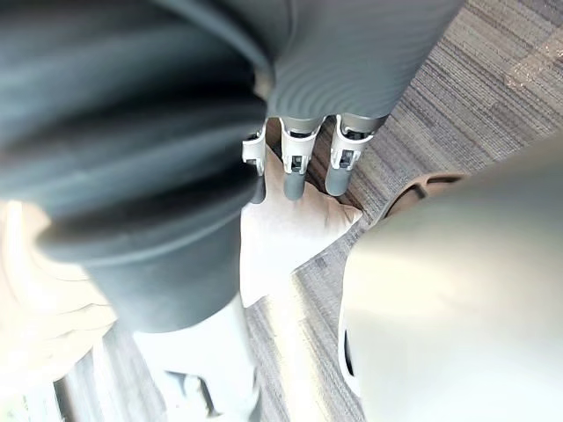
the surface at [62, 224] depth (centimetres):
5.5
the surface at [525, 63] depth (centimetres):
41.7
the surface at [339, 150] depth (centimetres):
14.4
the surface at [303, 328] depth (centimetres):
61.3
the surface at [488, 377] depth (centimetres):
8.4
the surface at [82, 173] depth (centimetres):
4.7
